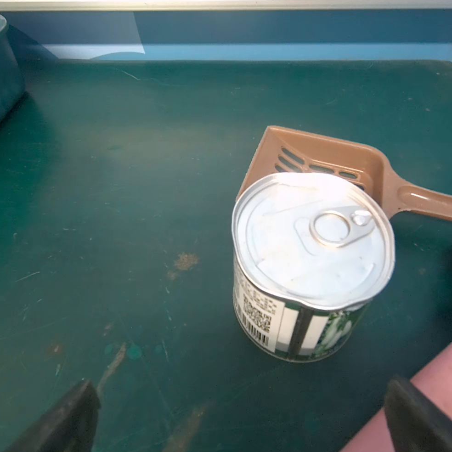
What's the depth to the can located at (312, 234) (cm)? 15.1 centimeters
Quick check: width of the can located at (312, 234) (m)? 0.072 meters
